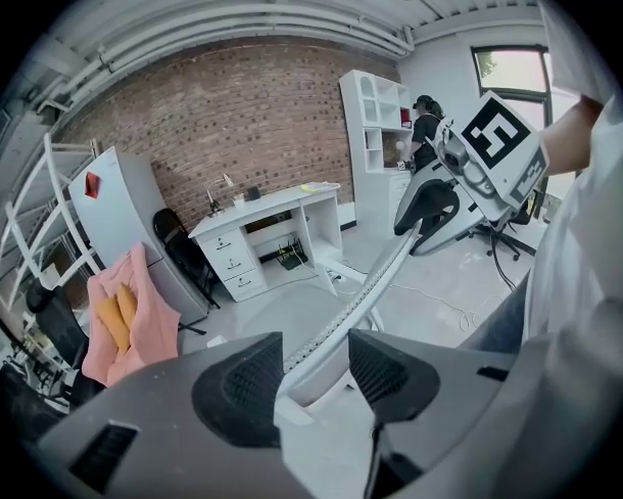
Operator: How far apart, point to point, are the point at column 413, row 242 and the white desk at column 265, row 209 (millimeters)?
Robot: roughly 1047 mm
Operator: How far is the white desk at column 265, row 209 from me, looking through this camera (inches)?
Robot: roughly 42.2 in
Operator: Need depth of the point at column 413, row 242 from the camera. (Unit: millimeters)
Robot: roughly 180 mm
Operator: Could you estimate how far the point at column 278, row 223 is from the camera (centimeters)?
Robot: roughly 162.4 cm
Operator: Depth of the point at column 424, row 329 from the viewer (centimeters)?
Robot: roughly 79.2 cm
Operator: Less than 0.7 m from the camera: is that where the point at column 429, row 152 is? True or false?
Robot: false
